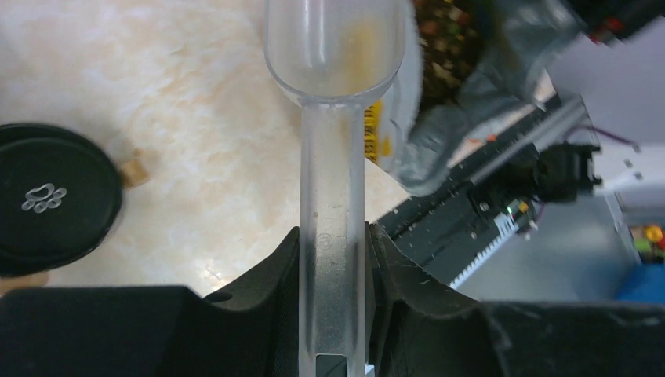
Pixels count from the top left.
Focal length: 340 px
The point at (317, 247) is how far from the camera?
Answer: The distance between the lens and the point at (317, 247) is 120 mm.
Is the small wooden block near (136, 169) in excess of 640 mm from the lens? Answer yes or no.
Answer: no
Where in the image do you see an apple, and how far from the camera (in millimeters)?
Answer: I can't see the apple here.
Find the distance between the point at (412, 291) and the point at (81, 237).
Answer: The actual distance between the point at (412, 291) and the point at (81, 237) is close to 353 mm.
